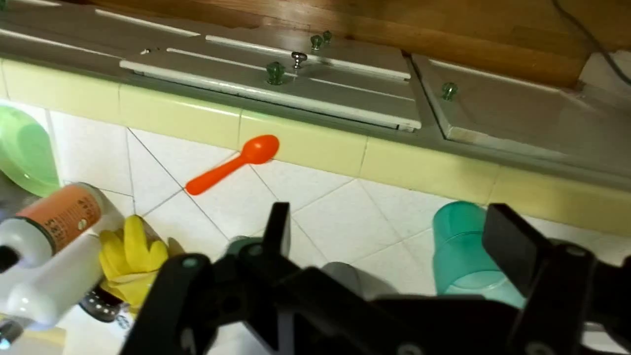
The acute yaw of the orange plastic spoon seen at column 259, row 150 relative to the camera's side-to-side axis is 31 deg.
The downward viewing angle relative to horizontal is 61 deg.
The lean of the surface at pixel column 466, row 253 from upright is 3 deg.
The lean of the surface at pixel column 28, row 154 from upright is 84 deg.
